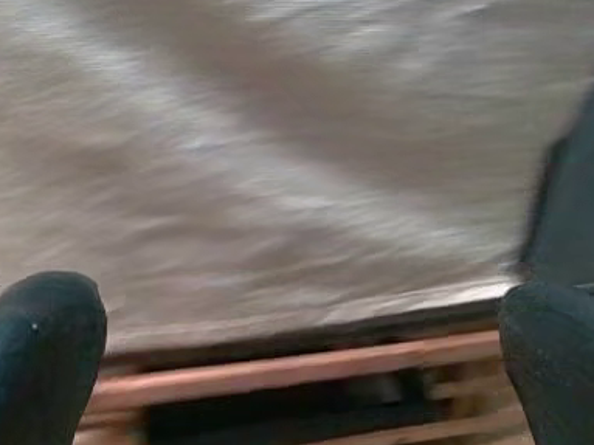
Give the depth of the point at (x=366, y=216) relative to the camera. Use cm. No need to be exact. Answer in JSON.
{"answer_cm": 33}

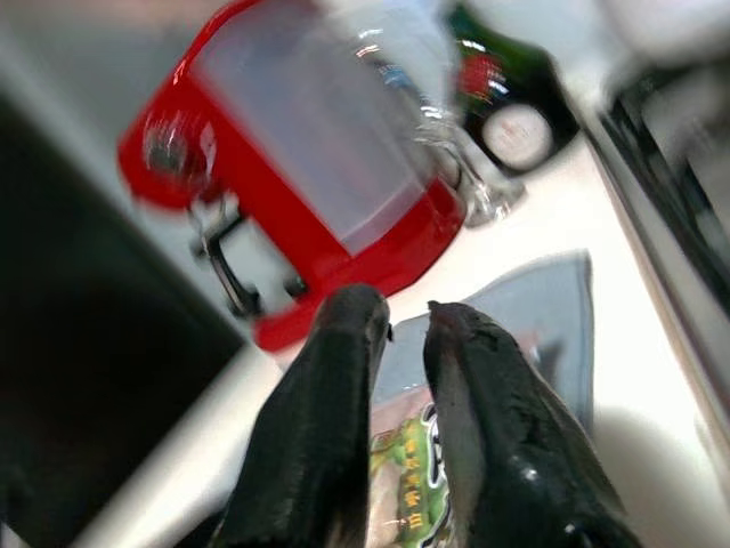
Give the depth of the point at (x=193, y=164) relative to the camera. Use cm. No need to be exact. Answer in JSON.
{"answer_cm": 41}

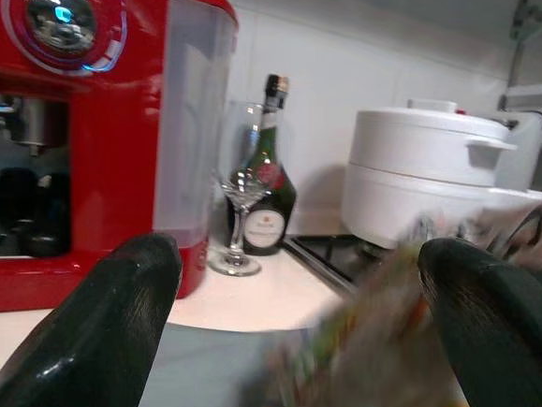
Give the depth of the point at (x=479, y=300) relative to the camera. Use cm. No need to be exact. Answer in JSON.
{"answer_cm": 7}

